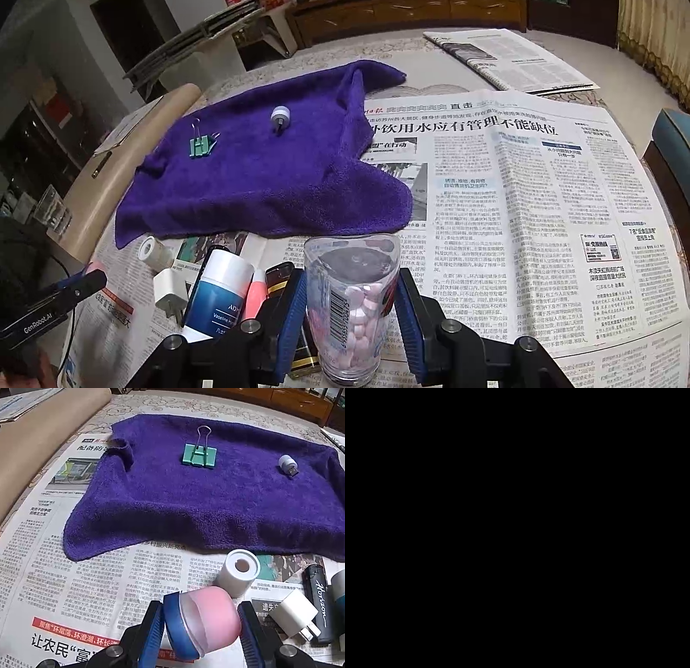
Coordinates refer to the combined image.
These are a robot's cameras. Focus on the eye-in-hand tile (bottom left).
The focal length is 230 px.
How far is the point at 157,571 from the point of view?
0.193 metres

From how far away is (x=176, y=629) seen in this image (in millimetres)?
96

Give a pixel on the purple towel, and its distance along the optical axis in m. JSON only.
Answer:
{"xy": [223, 499], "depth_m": 0.251}

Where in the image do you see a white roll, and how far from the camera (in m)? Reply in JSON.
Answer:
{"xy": [238, 571], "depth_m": 0.163}

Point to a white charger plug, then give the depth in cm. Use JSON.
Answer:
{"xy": [295, 614], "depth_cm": 14.3}

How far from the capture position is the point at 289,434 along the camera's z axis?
0.424m

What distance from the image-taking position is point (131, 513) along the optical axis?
0.195 meters

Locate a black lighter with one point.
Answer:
(317, 603)

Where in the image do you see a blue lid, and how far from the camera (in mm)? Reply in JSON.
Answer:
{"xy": [179, 626], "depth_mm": 96}

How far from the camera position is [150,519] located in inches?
7.75

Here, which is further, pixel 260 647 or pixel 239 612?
pixel 239 612

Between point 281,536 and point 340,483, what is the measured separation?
0.191m

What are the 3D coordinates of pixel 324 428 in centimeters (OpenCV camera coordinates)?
(142.4, -101.6, 173.0)

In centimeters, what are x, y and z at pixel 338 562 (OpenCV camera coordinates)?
(18.4, 3.5, 20.7)

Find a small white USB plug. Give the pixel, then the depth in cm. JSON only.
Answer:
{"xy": [288, 465], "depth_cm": 28.8}

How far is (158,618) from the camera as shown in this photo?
0.104 meters

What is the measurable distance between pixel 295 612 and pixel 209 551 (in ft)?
0.311

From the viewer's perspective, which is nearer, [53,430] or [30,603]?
[30,603]

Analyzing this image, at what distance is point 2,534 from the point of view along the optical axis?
0.211 metres

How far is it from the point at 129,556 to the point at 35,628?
0.349 ft

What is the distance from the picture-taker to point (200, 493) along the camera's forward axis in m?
0.255

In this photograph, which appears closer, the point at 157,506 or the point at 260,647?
the point at 260,647

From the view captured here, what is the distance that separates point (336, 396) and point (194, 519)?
246.1 cm
